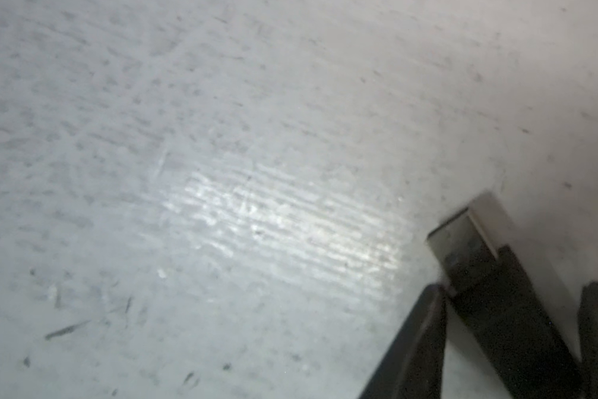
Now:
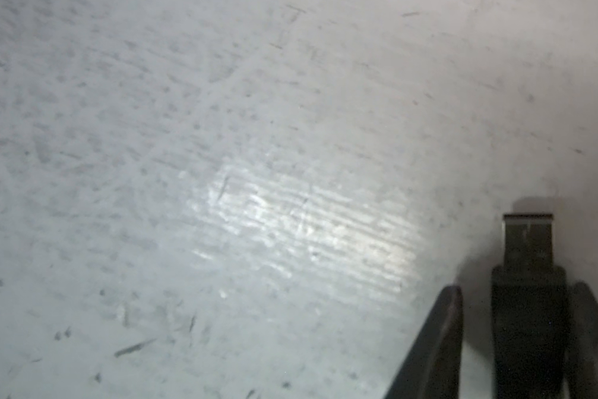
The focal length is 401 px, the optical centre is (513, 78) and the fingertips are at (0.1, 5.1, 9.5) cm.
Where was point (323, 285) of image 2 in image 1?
[266, 264]
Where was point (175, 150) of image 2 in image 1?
[114, 125]
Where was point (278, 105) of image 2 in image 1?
[222, 80]
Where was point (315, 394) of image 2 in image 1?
[257, 376]
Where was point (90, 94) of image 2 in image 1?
[24, 65]
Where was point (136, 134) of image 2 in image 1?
[72, 108]
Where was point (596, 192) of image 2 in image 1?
[542, 172]
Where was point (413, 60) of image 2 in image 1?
[361, 37]
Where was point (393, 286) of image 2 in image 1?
[338, 265]
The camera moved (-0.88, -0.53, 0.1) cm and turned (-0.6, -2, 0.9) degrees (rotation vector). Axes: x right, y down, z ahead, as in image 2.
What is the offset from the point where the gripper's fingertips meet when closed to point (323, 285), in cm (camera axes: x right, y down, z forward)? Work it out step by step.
Match in image 1: (266, 264)
Lens distortion: small
With the camera's turn undone = (266, 264) rotated by (0.6, 2, -0.9) degrees = (289, 259)
Parallax in x = 289 - 323 = -34 px
Pixels from centre = 289 - 513 = -224 px
Depth = (focal length · move right - pixels from centre · move ahead) / parallax = (401 · (-0.88) - (-224) · 0.1) / (-34) = (-352.88 - (-22.4)) / (-34) = -330.48 / (-34) = 9.7 cm
Right of the camera ≈ -4.6 cm
Down from the camera ≈ 4.7 cm
From the fingertips = (right, down, depth) - fingertips = (-4.6, 4.7, 9.7) - (0.1, 5.1, 9.5) = (-4.7, -0.4, 0.2) cm
If I closed now, would that point be between the fingertips? maybe
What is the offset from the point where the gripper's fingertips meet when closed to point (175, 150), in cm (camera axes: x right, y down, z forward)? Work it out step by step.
Match in image 1: (114, 125)
Lens distortion: small
With the camera's turn undone = (114, 125) rotated by (0.6, 2, -0.9) degrees = (142, 125)
Parallax in x = 142 - 175 = -33 px
Pixels from centre = 142 - 513 = -371 px
Depth = (focal length · move right - pixels from centre · move ahead) / parallax = (401 · (-0.88) - (-371) · 0.1) / (-33) = (-352.88 - (-37.1)) / (-33) = -315.78 / (-33) = 9.6 cm
Right of the camera = (x - centre x) · depth / focal length = (175 - 513) · 9.6 / 401 = -8.1 cm
Down from the camera = (y - centre y) · depth / focal length = (150 - 78) · 9.6 / 401 = 1.7 cm
From the fingertips = (right, down, depth) - fingertips = (-8.1, 1.7, 9.6) - (0.1, 5.1, 9.5) = (-8.2, -3.4, 0.1) cm
If I closed now, would that point be between the fingertips? no
